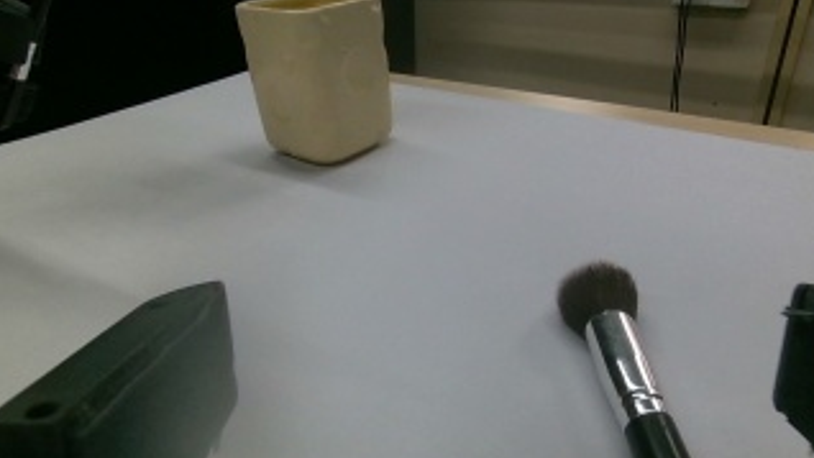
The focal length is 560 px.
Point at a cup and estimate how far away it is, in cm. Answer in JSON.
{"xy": [311, 29], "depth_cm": 35.6}
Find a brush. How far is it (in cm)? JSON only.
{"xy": [597, 292], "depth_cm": 23.0}
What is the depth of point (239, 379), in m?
0.229
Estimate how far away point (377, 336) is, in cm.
24.8
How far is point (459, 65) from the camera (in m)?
1.711
